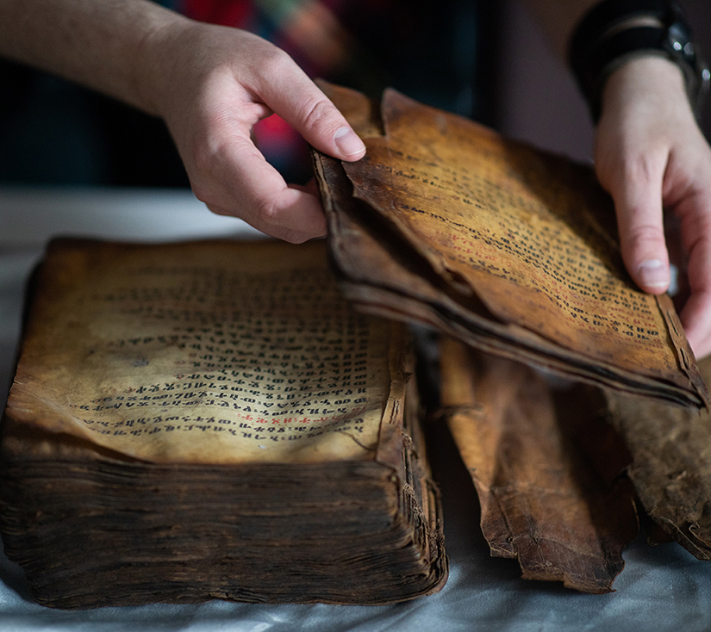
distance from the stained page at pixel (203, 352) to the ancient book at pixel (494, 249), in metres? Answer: Around 0.158 metres
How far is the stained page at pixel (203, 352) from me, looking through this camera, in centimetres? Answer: Around 47.6 centimetres
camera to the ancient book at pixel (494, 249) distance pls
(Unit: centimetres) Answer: Around 44.1 centimetres
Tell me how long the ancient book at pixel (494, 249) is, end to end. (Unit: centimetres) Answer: Around 23.4 centimetres
